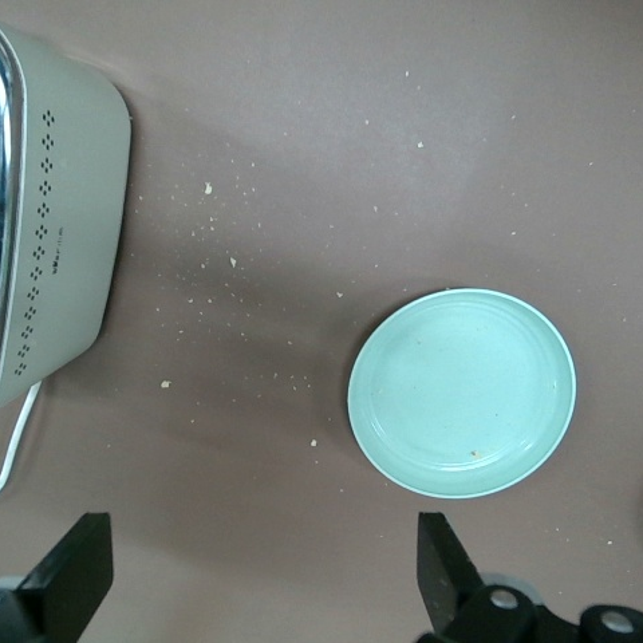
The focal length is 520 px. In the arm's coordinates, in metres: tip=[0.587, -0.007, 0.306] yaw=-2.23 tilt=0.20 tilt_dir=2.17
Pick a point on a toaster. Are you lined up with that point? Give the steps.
Toaster: at (14, 268)
Where the gripper would land: (308, 300)
Error right in the picture ≈ -0.159 m
Error up in the picture ≈ 0.060 m
Picture right, in the arm's axes = (cos(yaw), sin(yaw)) = (cos(-2.23), sin(-2.23)) = (-0.612, -0.790)
Picture up, in the arm's axes = (-sin(yaw), cos(yaw)) = (0.790, -0.612)
Move = error right × picture right + error up × picture up = -0.159 × (-0.612, -0.790) + 0.060 × (0.790, -0.612) = (0.145, 0.089) m
Target = tip + move = (0.587, -0.007) + (0.145, 0.089) = (0.732, 0.082) m
Distance to move = √(0.145² + 0.089²) = 0.170 m
Lined up (within 0.02 m)? 0.170 ≥ 0.02, so no
